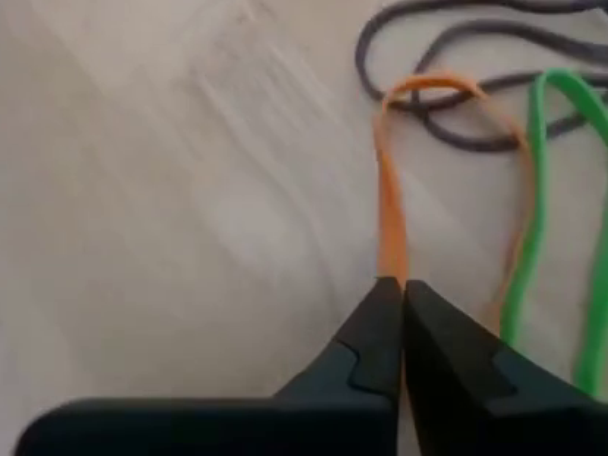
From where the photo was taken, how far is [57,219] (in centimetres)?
13.6

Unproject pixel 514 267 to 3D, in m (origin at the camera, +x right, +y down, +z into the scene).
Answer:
(0.049, 0.009, 0.107)

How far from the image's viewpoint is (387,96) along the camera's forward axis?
0.118 metres

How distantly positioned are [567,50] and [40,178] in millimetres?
144

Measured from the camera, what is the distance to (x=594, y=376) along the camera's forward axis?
9.7 centimetres

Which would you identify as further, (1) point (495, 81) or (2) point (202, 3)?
(2) point (202, 3)

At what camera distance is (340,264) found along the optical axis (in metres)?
0.117

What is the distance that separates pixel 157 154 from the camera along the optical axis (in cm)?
13.2

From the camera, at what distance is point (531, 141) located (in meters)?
0.109

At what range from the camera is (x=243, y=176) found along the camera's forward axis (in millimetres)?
126

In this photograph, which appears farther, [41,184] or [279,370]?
[41,184]

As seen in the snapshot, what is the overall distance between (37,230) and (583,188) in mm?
142

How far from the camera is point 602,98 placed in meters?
0.107

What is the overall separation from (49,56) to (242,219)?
0.077 metres

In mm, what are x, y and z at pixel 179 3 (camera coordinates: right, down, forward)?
(-35, -64, 138)

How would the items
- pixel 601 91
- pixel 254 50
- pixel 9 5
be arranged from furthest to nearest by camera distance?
pixel 9 5 → pixel 254 50 → pixel 601 91

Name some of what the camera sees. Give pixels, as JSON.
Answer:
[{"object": "thin orange rubber band", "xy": [391, 201]}]
